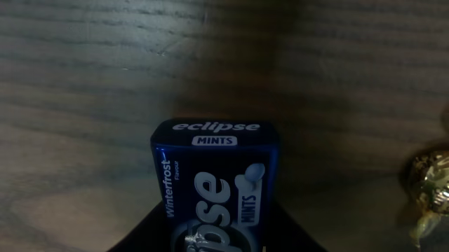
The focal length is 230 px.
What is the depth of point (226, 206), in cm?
6.9
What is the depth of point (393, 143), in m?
0.087
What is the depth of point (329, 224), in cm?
10.3
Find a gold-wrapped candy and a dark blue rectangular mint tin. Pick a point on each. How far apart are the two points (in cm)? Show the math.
Gold-wrapped candy: at (429, 176), depth ≈ 8.3 cm
Dark blue rectangular mint tin: at (215, 154), depth ≈ 6.3 cm
Offset across the image ≈ 7.8 cm
Depth offset = 8.3 - 6.3 = 2.0 cm
Total distance = √(offset across the image² + depth offset²) = √(7.8² + 2.0²) = 8.1 cm
